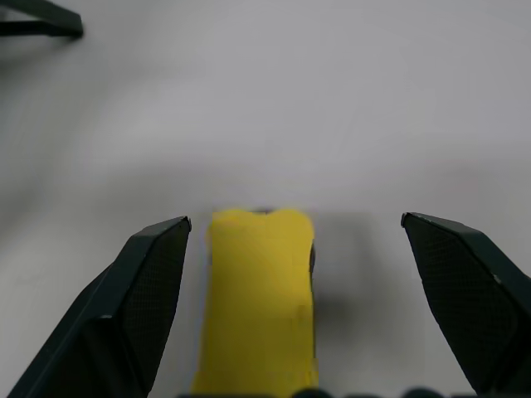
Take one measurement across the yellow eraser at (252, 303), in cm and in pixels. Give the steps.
Physical size ≈ 3.1 cm
Endpoints: (205, 303), (312, 303)
Apparent size = 312 − 205 = 107 px
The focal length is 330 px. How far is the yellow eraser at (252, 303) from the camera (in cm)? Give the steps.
Depth = focal length × physical size / apparent size = 330 × 3.1 / 107 = 9.6 cm
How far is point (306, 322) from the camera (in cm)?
9.3
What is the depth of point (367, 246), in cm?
11.6
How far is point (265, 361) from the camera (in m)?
0.088
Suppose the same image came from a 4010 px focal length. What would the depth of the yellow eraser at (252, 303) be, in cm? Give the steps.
Depth = focal length × physical size / apparent size = 4010 × 3.1 / 107 = 116.2 cm
